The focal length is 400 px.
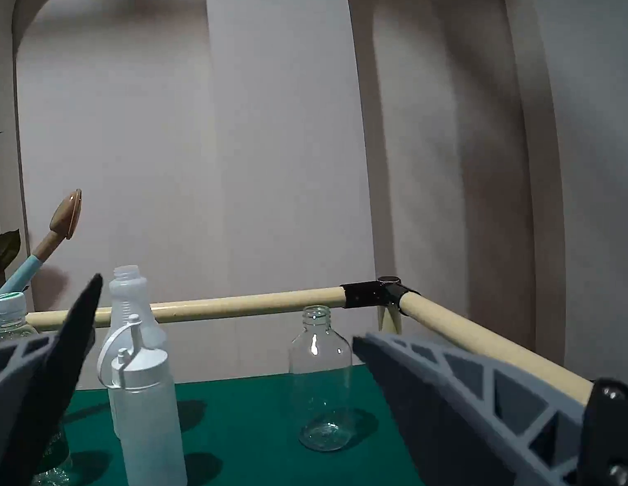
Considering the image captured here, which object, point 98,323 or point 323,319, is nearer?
point 323,319

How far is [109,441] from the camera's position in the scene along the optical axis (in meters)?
0.396

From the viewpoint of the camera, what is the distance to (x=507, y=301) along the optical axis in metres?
1.808

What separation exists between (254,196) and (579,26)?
5.046 ft

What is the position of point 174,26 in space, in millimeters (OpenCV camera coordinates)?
(-513, -841, 1415)

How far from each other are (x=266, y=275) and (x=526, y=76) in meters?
1.359

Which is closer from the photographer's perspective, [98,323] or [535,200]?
[98,323]

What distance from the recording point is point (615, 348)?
171.4 centimetres

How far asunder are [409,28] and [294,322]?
1266mm

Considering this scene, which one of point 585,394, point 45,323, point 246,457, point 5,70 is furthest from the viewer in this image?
point 5,70

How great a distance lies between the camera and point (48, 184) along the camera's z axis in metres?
1.361

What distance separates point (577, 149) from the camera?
1.609 m

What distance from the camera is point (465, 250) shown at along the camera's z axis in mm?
1747

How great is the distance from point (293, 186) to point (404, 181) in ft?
1.696

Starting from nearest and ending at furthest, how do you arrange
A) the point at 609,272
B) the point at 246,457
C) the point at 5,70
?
the point at 246,457, the point at 5,70, the point at 609,272

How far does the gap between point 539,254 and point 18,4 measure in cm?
238.8

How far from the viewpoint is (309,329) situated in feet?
1.282

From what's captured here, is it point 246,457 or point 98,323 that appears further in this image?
point 98,323

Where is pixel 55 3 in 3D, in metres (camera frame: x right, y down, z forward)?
(-0.987, -0.956, 1.299)

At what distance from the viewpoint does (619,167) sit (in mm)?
1662

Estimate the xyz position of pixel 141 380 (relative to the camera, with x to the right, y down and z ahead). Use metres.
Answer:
(-0.132, 0.111, 0.297)

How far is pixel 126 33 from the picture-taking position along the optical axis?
1375 millimetres

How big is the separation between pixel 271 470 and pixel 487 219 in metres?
1.618
